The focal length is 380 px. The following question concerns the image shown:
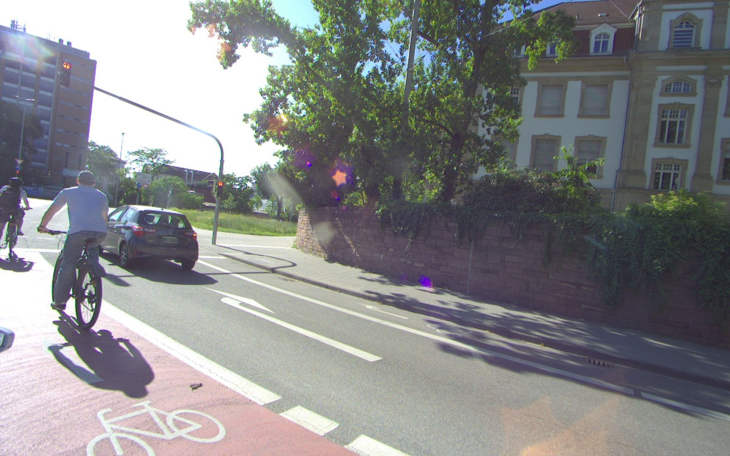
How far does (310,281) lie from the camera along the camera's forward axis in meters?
11.0

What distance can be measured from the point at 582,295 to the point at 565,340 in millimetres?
2664

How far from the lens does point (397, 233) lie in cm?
1337

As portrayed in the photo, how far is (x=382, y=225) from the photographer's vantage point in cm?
1376

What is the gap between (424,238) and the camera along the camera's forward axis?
12379mm

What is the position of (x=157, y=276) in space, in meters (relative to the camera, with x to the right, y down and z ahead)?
(-4.87, 0.85, 8.75)

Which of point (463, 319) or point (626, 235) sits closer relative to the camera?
point (463, 319)

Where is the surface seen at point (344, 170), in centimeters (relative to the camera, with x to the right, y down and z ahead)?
(-96, -286, 1631)

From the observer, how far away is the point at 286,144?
1774 cm

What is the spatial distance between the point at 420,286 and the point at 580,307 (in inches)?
175

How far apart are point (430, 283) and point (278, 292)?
211 inches

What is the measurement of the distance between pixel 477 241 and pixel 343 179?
7.31m

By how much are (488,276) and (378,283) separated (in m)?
3.28

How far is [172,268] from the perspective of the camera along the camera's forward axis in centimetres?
1019

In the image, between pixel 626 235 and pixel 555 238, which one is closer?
pixel 626 235

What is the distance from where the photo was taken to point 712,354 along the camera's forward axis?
7.27 metres

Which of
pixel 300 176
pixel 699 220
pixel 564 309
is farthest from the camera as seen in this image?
pixel 300 176

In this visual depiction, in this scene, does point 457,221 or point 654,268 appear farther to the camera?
point 457,221

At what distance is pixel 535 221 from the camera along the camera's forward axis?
9.95 metres

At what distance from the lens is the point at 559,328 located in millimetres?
8150

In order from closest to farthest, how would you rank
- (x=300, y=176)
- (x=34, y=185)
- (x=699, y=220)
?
(x=699, y=220) → (x=300, y=176) → (x=34, y=185)

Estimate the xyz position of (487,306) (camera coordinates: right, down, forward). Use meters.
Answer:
(3.15, 1.71, 9.72)

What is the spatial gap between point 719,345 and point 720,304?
88cm
